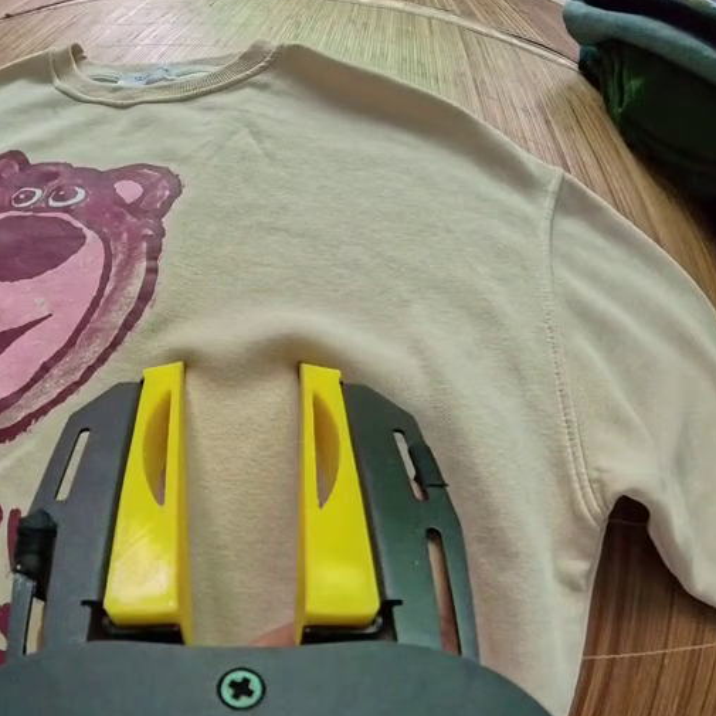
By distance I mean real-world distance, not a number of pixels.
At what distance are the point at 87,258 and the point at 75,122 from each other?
0.454ft

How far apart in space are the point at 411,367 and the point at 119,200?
16.9 cm

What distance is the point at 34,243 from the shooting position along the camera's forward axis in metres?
0.15

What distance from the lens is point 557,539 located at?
144 mm

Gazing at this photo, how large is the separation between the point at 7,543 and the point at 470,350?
204mm

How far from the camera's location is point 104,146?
0.19m

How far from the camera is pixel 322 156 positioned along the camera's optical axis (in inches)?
8.43

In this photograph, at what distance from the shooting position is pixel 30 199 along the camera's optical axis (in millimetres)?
163

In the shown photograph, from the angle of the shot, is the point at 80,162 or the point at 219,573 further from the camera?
the point at 80,162

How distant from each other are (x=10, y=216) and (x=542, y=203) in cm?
31.9

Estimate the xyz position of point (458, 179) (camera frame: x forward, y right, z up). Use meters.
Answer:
(0.229, 0.065, 0.106)

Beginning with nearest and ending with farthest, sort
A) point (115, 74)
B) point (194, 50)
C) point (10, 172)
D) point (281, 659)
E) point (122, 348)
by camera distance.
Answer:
1. point (281, 659)
2. point (122, 348)
3. point (10, 172)
4. point (115, 74)
5. point (194, 50)

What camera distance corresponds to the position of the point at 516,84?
1.090 ft

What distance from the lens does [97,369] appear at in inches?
5.24

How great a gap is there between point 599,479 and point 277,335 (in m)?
0.15

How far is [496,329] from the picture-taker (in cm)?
18.3

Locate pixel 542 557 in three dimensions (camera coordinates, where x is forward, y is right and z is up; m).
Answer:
(0.138, 0.076, -0.074)

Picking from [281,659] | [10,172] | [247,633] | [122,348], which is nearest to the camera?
[281,659]

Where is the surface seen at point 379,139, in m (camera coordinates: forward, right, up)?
(0.232, 0.019, 0.136)

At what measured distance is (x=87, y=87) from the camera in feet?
0.70

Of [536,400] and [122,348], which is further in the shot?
[536,400]

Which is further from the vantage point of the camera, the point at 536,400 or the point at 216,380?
the point at 536,400

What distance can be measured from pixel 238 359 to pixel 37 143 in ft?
0.73
